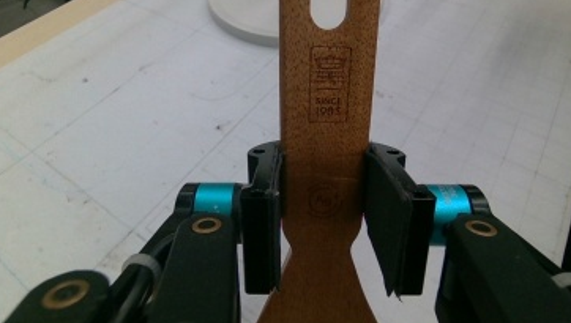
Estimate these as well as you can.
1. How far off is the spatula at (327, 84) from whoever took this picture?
The depth is 0.085 metres.
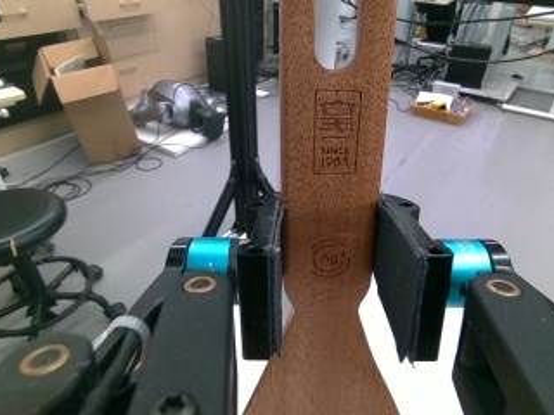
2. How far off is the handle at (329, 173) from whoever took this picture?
The depth is 0.092 metres.
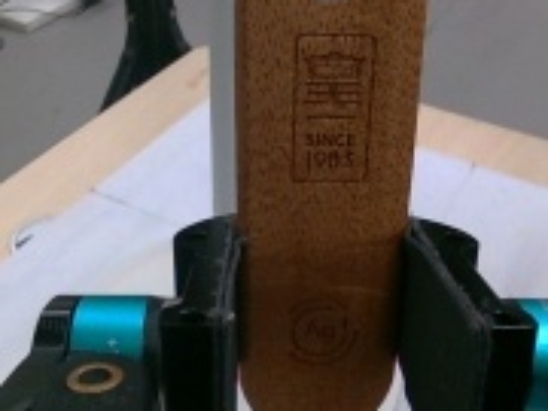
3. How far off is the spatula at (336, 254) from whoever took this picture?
The depth is 0.093 metres.
